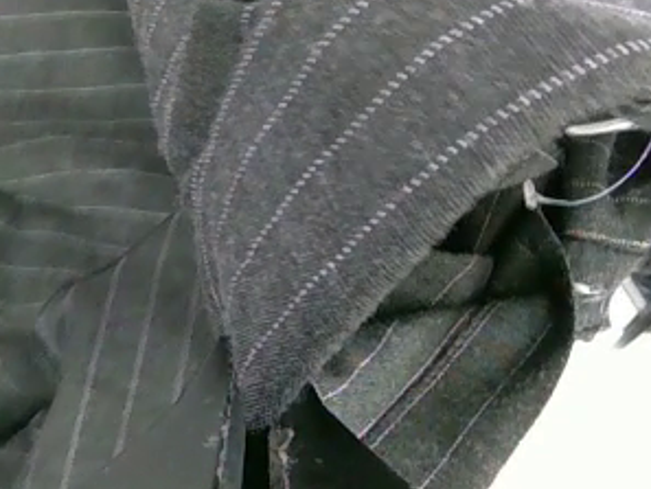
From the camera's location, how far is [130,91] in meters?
0.27

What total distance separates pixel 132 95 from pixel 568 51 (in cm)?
19.7

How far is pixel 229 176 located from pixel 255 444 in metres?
0.04

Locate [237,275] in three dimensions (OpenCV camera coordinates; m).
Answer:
(-0.012, 0.004, 0.111)

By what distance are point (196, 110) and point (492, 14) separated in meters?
0.05

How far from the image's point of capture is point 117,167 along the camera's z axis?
0.875 ft

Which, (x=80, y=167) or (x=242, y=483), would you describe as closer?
(x=242, y=483)

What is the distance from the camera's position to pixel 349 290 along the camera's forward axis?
100 millimetres

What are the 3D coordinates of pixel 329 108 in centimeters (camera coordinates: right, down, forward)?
(0.0, -1.6, 10.3)

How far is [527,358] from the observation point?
181mm

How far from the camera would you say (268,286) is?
0.349 feet

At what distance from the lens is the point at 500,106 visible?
0.306 ft

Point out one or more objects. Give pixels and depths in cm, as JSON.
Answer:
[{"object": "shirt", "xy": [457, 51], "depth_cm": 9.6}]

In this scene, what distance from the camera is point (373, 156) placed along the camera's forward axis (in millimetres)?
98

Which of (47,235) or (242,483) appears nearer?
(242,483)

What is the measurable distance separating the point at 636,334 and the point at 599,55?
0.31m

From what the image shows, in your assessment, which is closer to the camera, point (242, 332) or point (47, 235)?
point (242, 332)

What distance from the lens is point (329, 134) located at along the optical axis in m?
0.10
